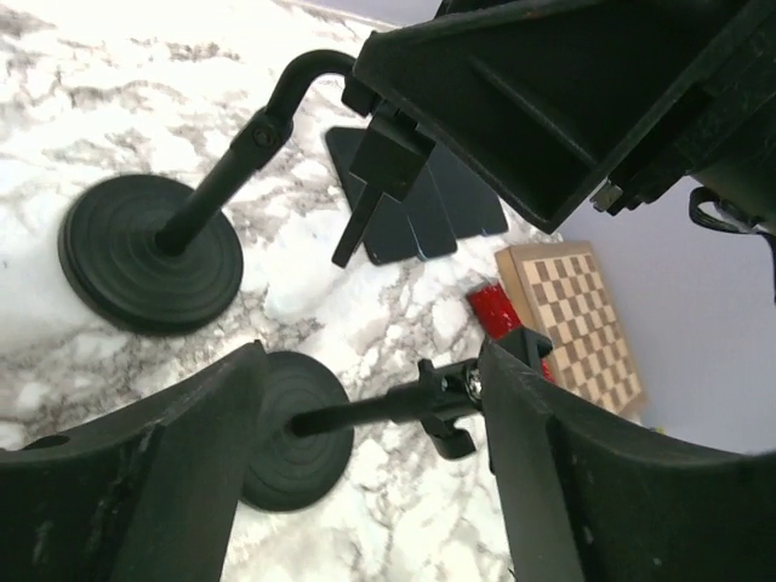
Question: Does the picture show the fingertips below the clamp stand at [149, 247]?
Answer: Yes

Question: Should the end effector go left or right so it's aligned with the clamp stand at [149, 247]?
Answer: Left

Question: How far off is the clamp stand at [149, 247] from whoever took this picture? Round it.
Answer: 12 inches

